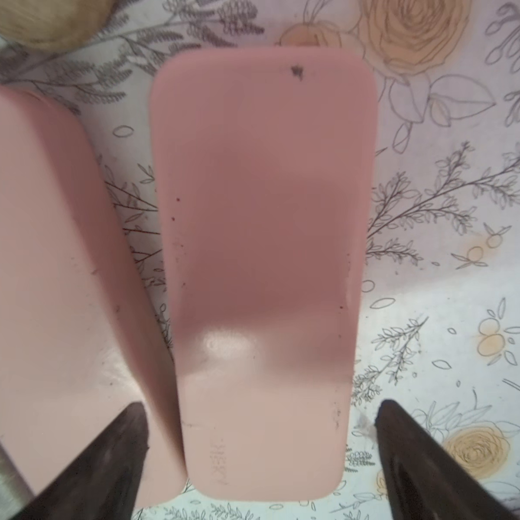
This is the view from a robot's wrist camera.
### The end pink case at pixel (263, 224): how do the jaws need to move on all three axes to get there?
0 mm to the right, then 56 mm up, then 21 mm forward.

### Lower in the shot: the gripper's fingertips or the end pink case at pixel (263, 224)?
The gripper's fingertips.

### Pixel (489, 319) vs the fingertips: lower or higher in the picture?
Higher.

